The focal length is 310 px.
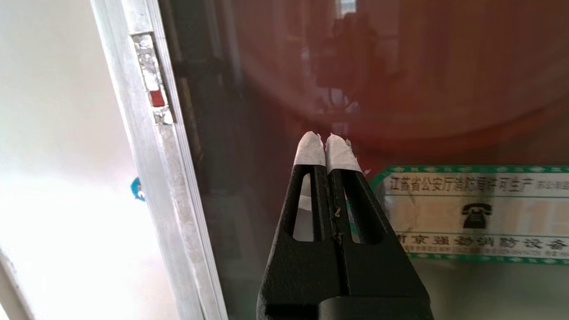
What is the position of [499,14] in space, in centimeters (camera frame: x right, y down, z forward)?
(14.9, -10.1, 21.1)

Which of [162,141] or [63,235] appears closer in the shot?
[162,141]

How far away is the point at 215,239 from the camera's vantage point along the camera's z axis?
0.38 meters

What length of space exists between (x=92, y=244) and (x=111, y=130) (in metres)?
0.30

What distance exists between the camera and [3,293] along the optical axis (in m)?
0.84

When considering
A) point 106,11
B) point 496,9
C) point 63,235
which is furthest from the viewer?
point 63,235

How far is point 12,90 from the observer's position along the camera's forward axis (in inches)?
24.17

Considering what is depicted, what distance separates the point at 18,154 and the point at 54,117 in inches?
5.52

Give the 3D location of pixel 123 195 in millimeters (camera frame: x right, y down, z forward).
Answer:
(-331, 73, 661)

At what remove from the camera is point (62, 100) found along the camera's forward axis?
601 mm

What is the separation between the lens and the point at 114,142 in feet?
2.02

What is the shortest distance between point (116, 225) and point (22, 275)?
14.03 inches

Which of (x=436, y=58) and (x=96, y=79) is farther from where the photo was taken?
(x=96, y=79)

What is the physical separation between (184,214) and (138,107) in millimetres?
126

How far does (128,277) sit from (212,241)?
0.50 metres

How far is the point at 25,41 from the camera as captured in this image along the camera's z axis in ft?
1.87

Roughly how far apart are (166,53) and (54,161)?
0.53 metres

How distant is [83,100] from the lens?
0.59 metres

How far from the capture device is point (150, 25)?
0.949ft

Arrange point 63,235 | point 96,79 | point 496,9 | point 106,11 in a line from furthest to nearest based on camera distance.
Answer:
point 63,235, point 96,79, point 106,11, point 496,9

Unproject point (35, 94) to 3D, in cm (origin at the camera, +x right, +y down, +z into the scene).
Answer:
(-46.8, -12.4, 60.7)

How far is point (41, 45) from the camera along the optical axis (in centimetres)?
56.5

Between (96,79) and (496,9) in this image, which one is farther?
(96,79)
